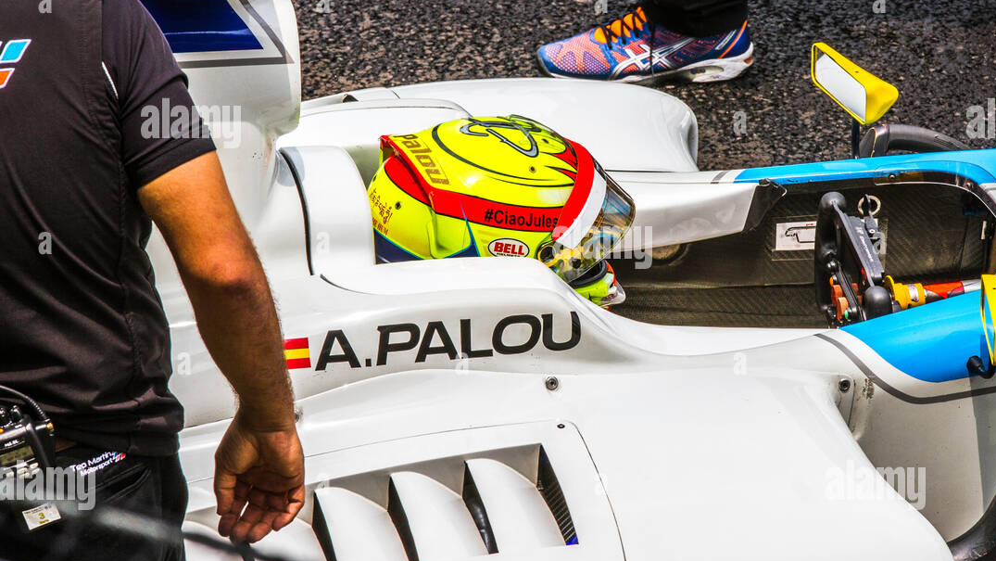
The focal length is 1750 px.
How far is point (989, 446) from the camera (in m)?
1.876
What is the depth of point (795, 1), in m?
3.045
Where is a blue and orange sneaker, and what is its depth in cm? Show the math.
Pixel: (647, 53)
Edges: (536, 53), (750, 53)
Size in pixels = 750 - 536 = 214 px
Real size ≈ 34.7 cm
Distance = focal length · real size / size in pixels = 1750 · 34.7 / 214 = 283.8 cm
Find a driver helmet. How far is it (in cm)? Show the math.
Pixel: (498, 200)
Edges: (376, 173), (629, 226)
Size in pixels = √((629 - 376)² + (226 - 173)²) = 258 px
Real size ≈ 28.2 cm
Distance = focal length · real size / size in pixels = 1750 · 28.2 / 258 = 191.3 cm
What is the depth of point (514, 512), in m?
1.701
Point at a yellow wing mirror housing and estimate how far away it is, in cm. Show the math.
Pixel: (851, 88)
Edges: (812, 44), (880, 117)
Size in pixels = √((880 - 812)² + (117 - 44)²) = 100 px
Real size ≈ 11.6 cm
Distance = focal length · real size / size in pixels = 1750 · 11.6 / 100 = 203.0 cm
